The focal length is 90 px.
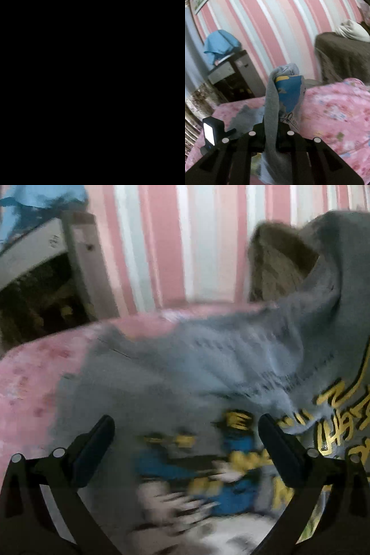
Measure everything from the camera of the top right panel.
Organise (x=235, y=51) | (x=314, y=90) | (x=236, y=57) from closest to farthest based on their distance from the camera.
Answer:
(x=314, y=90)
(x=236, y=57)
(x=235, y=51)

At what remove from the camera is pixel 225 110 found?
0.534 metres

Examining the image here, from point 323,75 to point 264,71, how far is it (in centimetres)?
61.2

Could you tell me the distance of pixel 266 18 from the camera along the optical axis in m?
0.560

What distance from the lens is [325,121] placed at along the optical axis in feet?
0.807

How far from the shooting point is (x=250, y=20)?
22.72 inches

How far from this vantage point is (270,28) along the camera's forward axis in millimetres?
618

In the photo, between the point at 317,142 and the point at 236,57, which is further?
the point at 236,57

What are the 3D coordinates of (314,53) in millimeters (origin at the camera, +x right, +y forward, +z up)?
(346, 706, 362)

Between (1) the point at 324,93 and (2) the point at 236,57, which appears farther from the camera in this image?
(2) the point at 236,57

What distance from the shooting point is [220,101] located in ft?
2.794

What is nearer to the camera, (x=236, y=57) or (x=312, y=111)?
(x=312, y=111)

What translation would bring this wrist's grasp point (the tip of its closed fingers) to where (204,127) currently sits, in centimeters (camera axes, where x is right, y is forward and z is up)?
(-17.3, 2.2, -5.2)

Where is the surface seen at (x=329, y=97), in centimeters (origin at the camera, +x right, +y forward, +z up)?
(21.1, 31.1, -2.0)

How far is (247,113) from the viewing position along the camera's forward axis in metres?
0.360

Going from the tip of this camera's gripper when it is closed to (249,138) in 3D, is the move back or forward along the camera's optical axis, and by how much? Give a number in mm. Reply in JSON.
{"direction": "back", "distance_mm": 63}

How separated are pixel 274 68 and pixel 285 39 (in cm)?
31.1

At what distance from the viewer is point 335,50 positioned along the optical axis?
0.337 meters

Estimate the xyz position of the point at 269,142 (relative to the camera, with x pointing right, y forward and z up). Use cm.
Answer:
(-0.7, 7.3, -4.8)

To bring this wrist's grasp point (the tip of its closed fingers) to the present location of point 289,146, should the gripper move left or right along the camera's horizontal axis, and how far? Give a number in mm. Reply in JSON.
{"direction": "right", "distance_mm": 21}

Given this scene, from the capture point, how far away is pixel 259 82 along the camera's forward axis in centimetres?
93.8

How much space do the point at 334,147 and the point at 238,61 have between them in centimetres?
78.0

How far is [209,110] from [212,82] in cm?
29.2

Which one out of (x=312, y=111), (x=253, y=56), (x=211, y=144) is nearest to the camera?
(x=211, y=144)

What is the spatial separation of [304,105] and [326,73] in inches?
19.30

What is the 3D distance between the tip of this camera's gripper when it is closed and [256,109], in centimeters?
26.3

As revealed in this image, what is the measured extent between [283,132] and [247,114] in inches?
12.35
